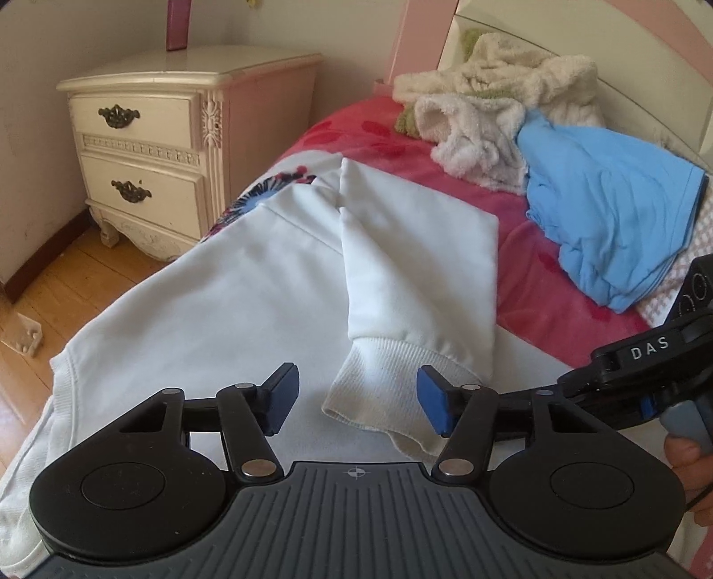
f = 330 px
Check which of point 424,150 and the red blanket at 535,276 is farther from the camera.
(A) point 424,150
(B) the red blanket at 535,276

A

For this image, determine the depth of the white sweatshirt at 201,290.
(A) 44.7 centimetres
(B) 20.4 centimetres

B

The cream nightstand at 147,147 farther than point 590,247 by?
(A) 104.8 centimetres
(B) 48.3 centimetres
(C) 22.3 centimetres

C

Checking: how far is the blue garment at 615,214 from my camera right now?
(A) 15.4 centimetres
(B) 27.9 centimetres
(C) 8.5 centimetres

B

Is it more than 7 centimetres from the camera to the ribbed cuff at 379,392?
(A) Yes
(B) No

A

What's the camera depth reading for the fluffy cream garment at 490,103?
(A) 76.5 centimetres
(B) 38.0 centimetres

B

